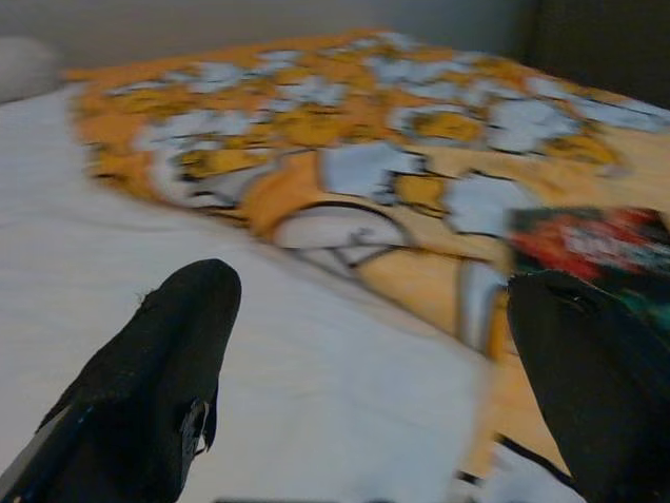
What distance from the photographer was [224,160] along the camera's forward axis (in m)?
0.519

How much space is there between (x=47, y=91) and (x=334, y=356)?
3.018ft

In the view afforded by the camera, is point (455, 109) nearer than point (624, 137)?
No

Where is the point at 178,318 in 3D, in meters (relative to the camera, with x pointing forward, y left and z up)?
(0.072, 0.026, -0.011)

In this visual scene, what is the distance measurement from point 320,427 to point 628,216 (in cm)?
33.8

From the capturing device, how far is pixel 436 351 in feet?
1.107

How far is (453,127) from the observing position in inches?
25.37

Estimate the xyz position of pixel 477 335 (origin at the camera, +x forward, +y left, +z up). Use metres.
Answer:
(0.326, -0.109, -0.065)

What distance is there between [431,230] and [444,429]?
0.174 m

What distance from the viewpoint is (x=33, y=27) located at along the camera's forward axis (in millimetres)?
925

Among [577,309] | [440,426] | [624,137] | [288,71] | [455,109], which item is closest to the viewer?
[577,309]

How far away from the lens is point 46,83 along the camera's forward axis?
89.2 cm

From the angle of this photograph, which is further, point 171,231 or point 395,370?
point 171,231

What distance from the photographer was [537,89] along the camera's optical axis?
74.4 centimetres

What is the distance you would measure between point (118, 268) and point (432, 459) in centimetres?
35.5

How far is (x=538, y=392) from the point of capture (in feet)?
0.288

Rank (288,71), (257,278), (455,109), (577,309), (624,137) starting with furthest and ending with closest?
(288,71), (455,109), (624,137), (257,278), (577,309)

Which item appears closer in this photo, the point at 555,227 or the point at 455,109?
the point at 555,227

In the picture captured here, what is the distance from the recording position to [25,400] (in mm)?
327

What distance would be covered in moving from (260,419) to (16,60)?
37.88 inches

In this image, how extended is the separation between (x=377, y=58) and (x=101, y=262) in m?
0.695

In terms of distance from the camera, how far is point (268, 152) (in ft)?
1.929

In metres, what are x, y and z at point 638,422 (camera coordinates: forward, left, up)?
(0.060, -0.043, -0.024)
